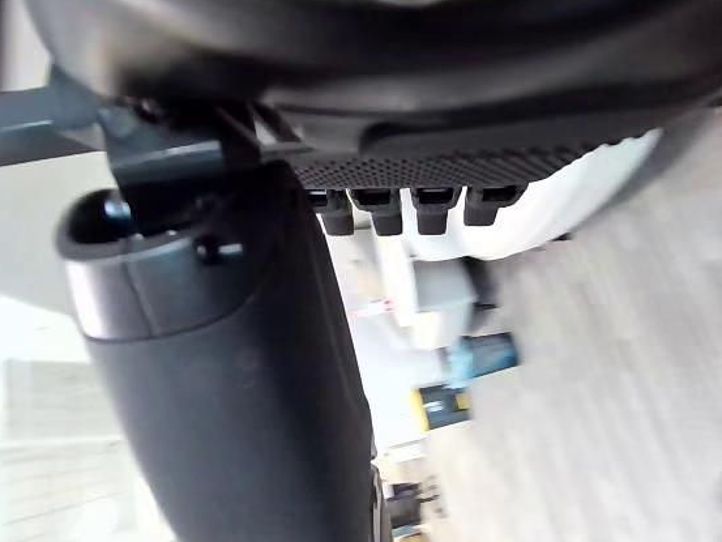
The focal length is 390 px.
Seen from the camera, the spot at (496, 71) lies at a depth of forty-two millimetres.
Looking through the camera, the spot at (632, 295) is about nine hundred fifty-two millimetres away.
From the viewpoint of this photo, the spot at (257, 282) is fifty-five millimetres away.
